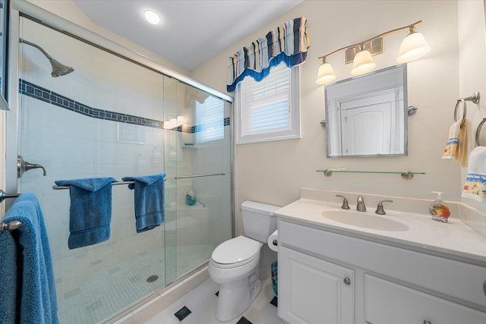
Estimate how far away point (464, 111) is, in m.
0.88
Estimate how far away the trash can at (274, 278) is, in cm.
144.4
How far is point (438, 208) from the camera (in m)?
0.94
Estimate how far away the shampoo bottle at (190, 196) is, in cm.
193.4
